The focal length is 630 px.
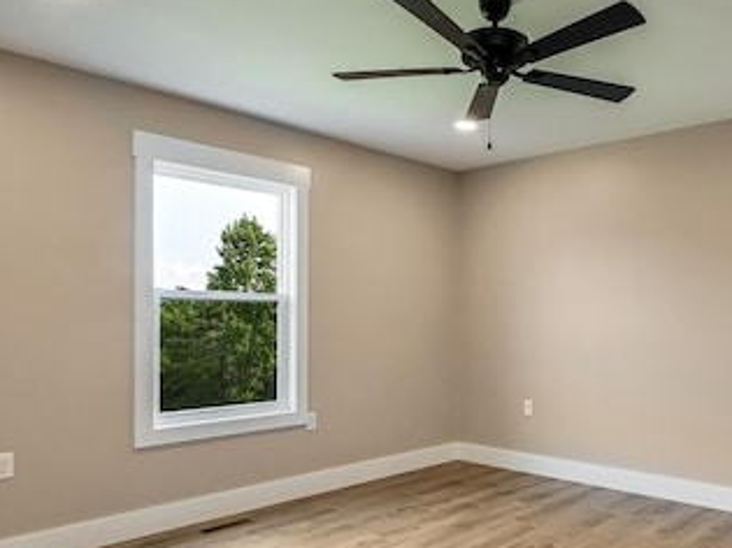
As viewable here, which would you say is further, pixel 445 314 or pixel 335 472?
pixel 445 314

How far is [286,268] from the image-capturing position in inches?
181

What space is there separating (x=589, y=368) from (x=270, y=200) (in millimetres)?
2558

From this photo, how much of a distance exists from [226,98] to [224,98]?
1 cm

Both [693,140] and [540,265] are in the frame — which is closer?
[693,140]

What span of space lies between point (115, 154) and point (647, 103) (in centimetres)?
303

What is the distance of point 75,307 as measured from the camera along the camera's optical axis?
12.3ft

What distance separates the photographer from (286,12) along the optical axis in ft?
9.58

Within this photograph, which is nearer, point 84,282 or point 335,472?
point 84,282

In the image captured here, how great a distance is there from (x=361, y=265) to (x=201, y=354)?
4.24 ft

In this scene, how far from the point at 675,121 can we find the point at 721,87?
2.08 feet

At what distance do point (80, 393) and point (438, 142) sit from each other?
2723 mm

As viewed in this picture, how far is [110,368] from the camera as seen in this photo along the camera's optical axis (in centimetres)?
383

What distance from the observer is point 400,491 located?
444 centimetres

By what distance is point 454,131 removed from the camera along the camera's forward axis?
172 inches

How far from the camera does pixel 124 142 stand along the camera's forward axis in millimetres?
3949

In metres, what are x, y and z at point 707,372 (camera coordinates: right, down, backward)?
(2.22, 0.64, -3.70)

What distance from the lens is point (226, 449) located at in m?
4.18

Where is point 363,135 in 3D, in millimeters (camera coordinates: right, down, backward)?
(28, -968, -4656)

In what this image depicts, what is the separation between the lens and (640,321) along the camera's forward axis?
4.12m

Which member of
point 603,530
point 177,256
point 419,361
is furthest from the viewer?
point 419,361

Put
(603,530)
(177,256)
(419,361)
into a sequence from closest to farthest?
(603,530)
(177,256)
(419,361)

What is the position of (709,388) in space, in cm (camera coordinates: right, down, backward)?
(222, 74, -367)
